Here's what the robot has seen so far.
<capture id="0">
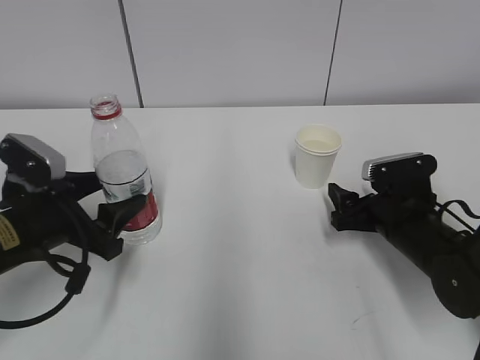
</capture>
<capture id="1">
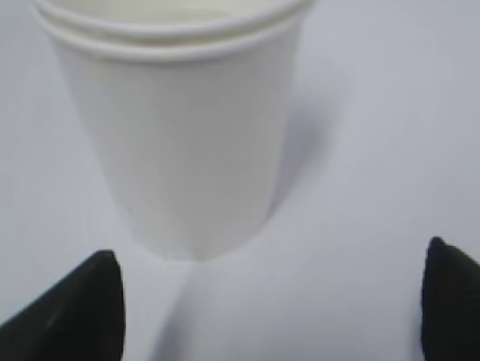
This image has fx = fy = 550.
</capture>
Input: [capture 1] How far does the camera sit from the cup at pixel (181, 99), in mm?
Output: 132
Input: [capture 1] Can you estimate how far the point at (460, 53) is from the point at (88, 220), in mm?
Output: 196
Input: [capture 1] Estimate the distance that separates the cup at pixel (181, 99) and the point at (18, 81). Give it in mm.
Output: 169
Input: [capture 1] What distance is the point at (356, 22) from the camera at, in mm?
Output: 300
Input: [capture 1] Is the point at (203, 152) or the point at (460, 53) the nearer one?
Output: point at (203, 152)
